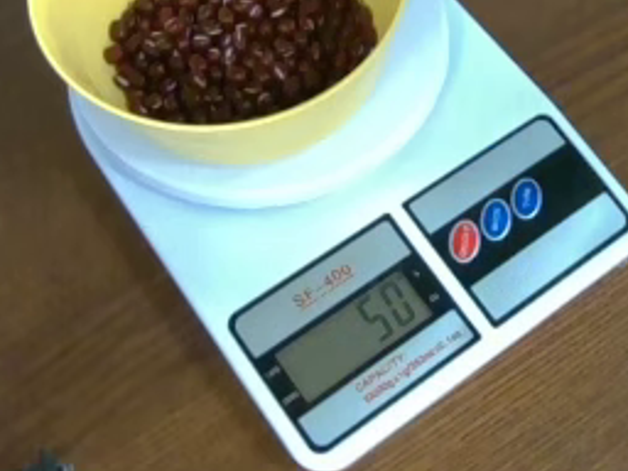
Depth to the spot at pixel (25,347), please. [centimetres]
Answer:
30.8 centimeters
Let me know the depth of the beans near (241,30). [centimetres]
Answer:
28.8 centimeters
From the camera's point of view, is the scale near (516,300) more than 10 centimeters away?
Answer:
yes
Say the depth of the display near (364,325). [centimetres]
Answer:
27.6 centimeters
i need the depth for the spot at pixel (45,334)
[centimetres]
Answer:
30.9 centimeters
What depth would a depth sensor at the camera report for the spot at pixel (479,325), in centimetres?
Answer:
27.4 centimeters
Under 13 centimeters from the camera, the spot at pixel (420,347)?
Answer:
no
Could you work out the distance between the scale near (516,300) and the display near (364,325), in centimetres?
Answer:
5.4 centimeters
